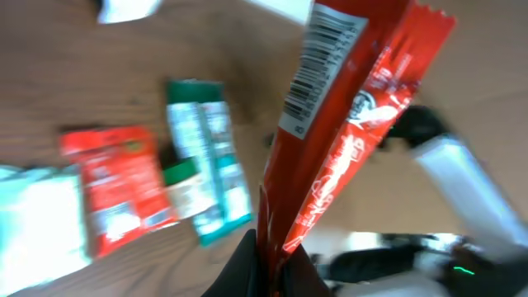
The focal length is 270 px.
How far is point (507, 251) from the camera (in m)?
0.359
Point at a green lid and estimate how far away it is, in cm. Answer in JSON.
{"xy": [184, 170], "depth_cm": 40.9}
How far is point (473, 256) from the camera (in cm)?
38.9
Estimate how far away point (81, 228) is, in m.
0.326
